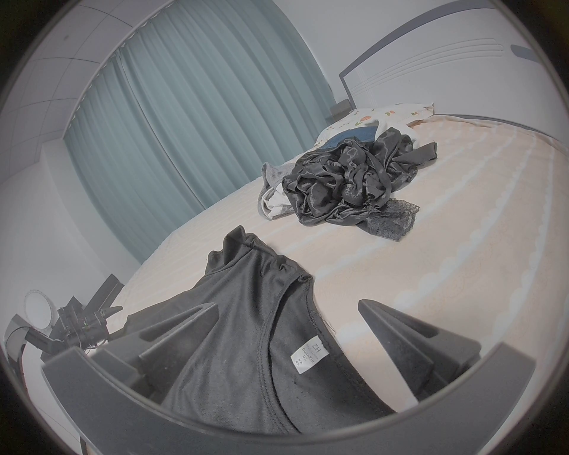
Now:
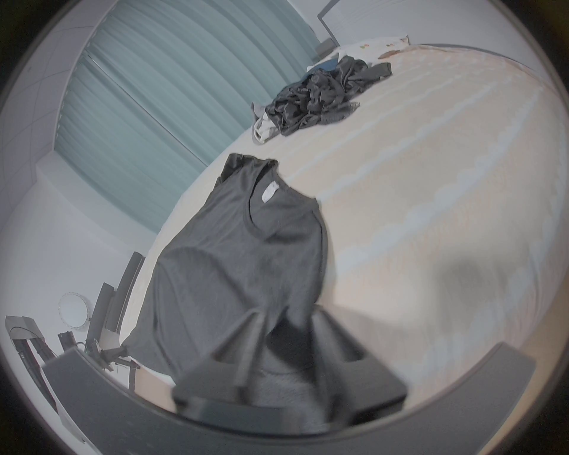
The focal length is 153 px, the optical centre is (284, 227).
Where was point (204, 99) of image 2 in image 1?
[215, 140]
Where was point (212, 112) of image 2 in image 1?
[221, 155]
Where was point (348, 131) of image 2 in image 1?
[418, 270]
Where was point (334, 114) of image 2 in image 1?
[386, 220]
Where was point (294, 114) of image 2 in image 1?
[323, 201]
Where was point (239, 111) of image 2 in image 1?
[247, 160]
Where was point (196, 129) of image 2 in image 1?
[201, 168]
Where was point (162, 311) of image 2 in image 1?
out of view
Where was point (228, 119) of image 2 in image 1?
[235, 166]
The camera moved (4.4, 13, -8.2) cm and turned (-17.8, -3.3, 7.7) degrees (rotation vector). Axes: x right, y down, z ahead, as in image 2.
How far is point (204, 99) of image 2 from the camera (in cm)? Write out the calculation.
In image 1: (215, 140)
Lens distortion: too large to triangulate
Depth ≈ 108.6 cm
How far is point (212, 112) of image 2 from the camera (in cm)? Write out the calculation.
In image 1: (221, 155)
Lens distortion: too large to triangulate
Depth ≈ 119.6 cm
